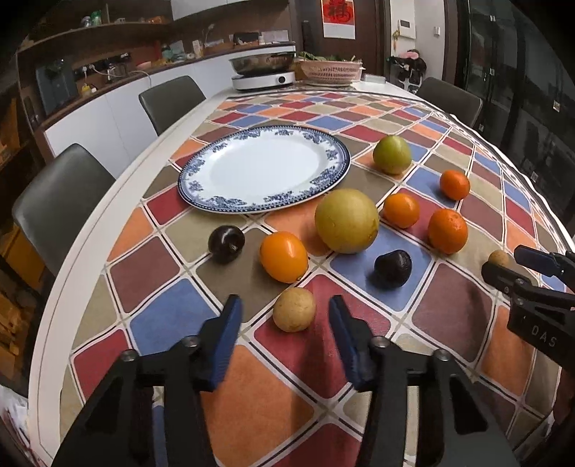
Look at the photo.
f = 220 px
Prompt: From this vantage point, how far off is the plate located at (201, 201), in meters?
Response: 0.213 m

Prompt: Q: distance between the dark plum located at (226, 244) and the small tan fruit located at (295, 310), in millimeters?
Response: 74 mm

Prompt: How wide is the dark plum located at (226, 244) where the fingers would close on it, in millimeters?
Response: 30 mm

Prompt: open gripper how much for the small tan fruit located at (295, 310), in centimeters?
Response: 2.5 cm

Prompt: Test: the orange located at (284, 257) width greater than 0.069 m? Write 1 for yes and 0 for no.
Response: 0

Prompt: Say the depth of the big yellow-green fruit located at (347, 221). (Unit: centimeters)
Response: 14.3 cm

